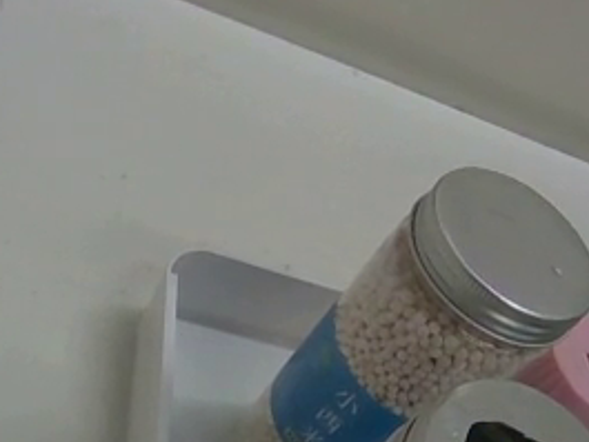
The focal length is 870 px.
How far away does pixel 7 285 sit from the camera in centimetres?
35.1

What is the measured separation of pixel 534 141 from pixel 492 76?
0.07 m

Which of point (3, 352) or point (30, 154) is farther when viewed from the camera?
point (30, 154)

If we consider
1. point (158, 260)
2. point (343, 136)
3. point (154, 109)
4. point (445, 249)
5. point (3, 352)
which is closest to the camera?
point (445, 249)

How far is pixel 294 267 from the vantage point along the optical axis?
436mm

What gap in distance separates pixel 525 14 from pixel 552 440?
45.0 cm

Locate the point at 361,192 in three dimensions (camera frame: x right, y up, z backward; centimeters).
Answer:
(3.7, 1.5, -50.5)

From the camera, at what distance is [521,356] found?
253 millimetres

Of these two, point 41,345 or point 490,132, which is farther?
point 490,132

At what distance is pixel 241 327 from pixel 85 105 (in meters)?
0.15

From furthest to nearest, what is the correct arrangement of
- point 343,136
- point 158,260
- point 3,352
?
point 343,136
point 158,260
point 3,352

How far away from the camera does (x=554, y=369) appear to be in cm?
29.8

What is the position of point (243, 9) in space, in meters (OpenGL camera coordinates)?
(-0.034, 0.135, -0.586)

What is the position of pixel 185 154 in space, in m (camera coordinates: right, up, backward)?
(-0.057, 0.034, -0.458)

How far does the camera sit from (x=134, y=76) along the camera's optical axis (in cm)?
48.2

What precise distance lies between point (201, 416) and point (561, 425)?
0.18 meters

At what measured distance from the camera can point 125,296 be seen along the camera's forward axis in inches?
14.76

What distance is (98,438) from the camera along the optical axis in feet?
1.05

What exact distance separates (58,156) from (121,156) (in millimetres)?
33

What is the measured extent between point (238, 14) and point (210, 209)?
7.55 inches

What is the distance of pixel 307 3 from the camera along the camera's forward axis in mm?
593

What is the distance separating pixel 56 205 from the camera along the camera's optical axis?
39.4 centimetres

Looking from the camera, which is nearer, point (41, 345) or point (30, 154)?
point (41, 345)
